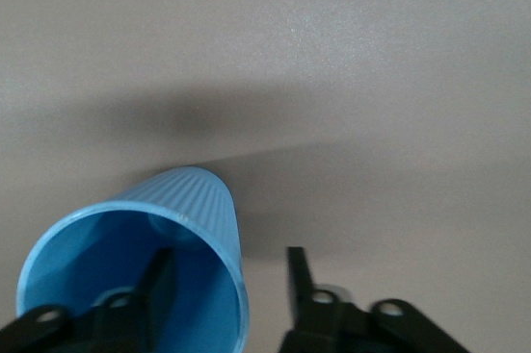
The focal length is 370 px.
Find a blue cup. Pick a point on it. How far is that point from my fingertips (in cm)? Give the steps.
Where the fingertips would meet: at (230, 265), depth ≈ 16.4 cm
Blue cup: at (94, 254), depth ≈ 17.6 cm
Forward = object depth − fingertip depth = 17.6 − 16.4 = 1.2 cm
Right of the fingertips ≈ -6.5 cm
Down from the fingertips ≈ -0.1 cm
Total distance = √(forward² + right² + down²) = √(1.2² + (-6.5)² + (-0.1)²) = 6.6 cm
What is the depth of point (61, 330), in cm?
10.3
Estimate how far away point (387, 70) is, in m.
0.219
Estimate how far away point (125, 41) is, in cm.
22.1
